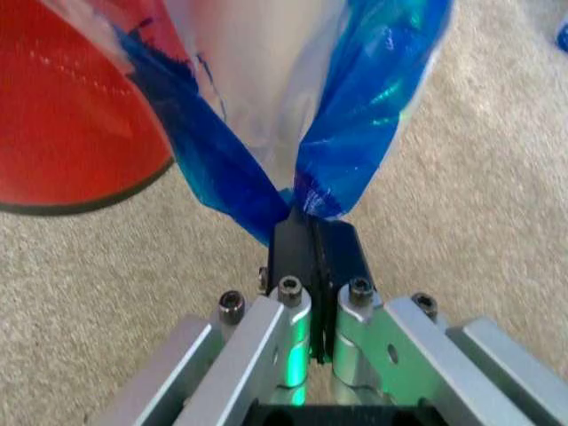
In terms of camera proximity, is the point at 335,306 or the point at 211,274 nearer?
the point at 335,306

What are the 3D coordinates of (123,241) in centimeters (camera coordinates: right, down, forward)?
(-17.3, 2.1, 31.0)

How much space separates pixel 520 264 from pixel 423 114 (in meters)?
0.187

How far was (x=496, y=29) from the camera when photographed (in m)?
0.496

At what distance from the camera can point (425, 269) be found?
32.9 cm

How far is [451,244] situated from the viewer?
1.127 ft

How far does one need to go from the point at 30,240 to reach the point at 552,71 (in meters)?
0.743

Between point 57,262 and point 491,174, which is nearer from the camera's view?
point 57,262

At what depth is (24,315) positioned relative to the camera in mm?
273

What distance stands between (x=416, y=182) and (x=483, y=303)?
128 millimetres

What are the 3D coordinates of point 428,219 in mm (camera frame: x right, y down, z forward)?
(177, 3, 352)

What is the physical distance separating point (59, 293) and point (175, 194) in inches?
5.28

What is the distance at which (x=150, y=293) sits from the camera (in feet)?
0.962

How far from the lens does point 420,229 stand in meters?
0.346

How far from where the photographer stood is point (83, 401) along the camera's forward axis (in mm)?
253

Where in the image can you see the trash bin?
(72,114)

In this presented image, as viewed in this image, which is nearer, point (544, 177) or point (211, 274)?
point (211, 274)

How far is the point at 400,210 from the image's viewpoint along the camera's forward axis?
0.352 m
